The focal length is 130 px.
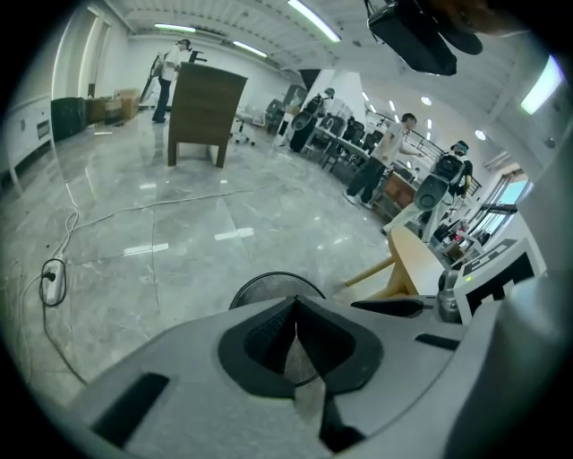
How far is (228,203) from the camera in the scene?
2.551ft

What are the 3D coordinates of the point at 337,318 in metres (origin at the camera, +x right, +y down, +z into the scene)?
(0.028, 0.056, 0.073)

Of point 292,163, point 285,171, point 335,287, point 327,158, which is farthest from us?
point 327,158

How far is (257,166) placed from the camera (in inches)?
53.69

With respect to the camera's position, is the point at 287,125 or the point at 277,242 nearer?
the point at 277,242

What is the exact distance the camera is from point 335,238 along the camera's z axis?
998 millimetres

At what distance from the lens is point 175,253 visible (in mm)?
442

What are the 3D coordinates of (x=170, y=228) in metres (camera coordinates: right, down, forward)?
(-0.547, -0.006, 0.495)

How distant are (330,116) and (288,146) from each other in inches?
50.91

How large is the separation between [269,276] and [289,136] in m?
3.494

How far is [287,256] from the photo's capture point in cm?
68.6

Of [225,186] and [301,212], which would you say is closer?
[225,186]

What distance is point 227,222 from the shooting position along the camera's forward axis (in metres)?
0.672

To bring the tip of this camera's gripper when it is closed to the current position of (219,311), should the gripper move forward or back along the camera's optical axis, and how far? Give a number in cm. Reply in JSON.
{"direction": "forward", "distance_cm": 27.8}

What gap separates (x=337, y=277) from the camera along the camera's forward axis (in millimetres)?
729

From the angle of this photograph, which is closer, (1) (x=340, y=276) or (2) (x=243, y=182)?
(1) (x=340, y=276)

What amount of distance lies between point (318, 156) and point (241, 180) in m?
2.789

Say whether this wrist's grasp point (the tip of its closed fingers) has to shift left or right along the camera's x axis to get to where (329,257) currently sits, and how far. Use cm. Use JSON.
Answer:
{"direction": "right", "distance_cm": 22.4}

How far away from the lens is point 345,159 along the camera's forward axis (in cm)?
275.4

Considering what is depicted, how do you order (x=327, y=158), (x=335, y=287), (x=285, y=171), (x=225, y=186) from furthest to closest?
(x=327, y=158) → (x=285, y=171) → (x=225, y=186) → (x=335, y=287)

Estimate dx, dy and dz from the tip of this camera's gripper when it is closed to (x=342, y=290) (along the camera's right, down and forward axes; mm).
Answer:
(267, 275, 565)

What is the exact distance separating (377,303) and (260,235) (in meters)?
0.635

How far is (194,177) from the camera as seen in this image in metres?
0.802

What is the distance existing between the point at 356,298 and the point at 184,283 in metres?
0.817

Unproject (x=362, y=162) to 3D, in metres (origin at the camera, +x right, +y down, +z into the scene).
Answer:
(1.469, -1.395, 2.480)

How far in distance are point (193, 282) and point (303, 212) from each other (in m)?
0.864

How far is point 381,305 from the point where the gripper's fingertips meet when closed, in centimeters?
11.0
